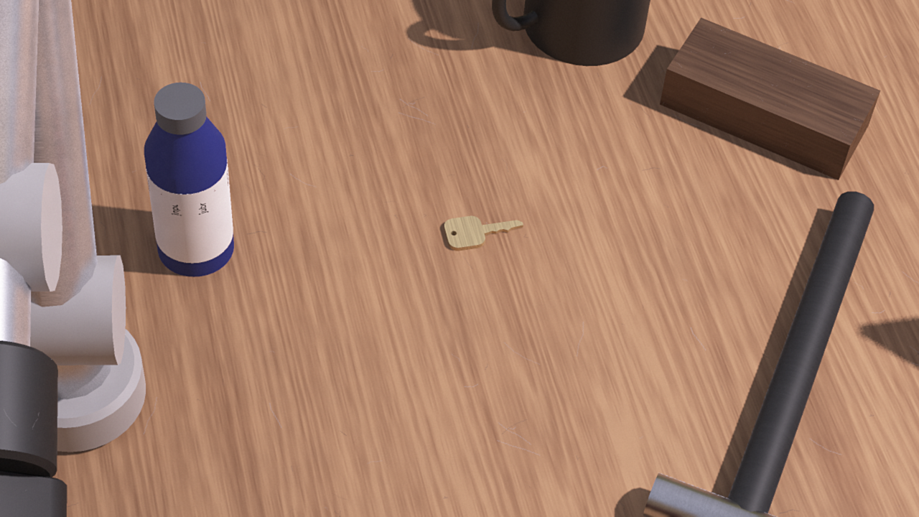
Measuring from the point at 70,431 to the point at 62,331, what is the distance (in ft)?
0.271

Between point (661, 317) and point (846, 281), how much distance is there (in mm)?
122

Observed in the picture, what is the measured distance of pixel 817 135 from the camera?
1208 mm

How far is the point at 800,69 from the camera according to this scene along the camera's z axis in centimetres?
124.0

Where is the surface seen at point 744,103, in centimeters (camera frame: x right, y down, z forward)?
(19.4, -10.6, 122.0)

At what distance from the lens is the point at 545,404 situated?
1105 millimetres

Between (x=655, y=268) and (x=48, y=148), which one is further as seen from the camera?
(x=655, y=268)

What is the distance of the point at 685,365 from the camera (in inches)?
44.42

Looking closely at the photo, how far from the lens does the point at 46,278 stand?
2.803ft

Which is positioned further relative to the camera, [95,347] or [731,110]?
[731,110]

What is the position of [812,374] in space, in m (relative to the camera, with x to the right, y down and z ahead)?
(0.218, 0.072, 1.104)

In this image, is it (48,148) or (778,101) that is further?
(778,101)

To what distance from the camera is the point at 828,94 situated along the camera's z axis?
1227mm

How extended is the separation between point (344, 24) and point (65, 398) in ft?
1.255

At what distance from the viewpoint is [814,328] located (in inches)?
44.06

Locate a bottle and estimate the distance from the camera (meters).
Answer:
(188, 184), 1.078 meters

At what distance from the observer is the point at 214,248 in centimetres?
113.6

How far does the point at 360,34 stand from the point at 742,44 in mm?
272
